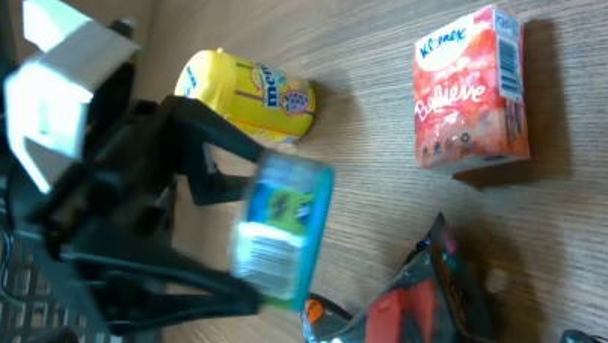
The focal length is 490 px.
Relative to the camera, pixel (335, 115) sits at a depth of 37.1 cm.
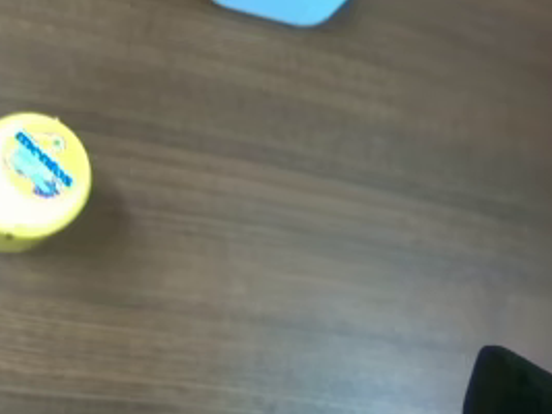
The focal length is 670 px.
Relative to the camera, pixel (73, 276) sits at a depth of 37.6 cm.
